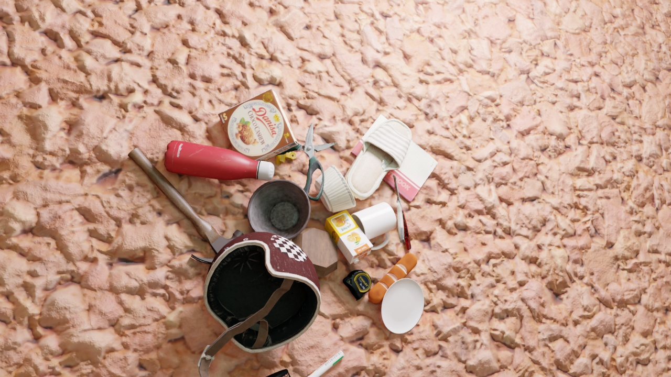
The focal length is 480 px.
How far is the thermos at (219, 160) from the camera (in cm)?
108.5
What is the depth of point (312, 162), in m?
1.140
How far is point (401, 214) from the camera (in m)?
1.198
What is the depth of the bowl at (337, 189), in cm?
116.3
